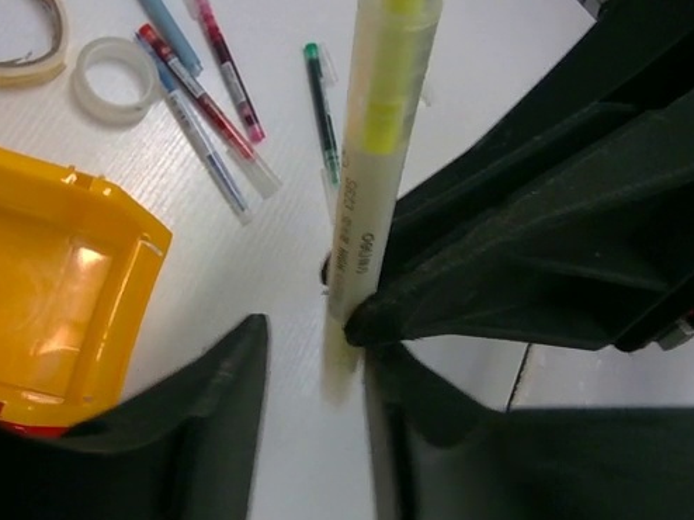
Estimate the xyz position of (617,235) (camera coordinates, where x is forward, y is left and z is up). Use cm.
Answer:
(13.4, -6.6, 0.6)

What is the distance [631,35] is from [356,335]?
8.7 cm

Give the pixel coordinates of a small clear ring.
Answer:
(113, 76)

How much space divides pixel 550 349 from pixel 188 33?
40.7 cm

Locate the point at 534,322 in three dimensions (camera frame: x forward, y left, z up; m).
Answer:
(0.140, -0.048, -0.016)

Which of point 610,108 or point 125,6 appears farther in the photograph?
point 125,6

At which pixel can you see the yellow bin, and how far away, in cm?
(7, 287), 30.5 cm

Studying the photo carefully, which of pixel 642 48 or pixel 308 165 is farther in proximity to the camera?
pixel 308 165

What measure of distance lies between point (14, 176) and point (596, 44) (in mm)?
254

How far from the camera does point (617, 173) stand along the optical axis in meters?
0.11

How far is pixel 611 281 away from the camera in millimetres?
132

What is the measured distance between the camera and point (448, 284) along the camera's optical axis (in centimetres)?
11.5

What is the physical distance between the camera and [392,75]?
0.07 metres

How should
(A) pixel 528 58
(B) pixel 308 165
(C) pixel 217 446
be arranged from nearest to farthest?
(C) pixel 217 446
(B) pixel 308 165
(A) pixel 528 58

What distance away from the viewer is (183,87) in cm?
37.2

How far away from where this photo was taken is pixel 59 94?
0.34 meters

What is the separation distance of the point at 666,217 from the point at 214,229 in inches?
11.51

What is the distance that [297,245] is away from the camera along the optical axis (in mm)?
402

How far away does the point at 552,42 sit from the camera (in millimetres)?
574
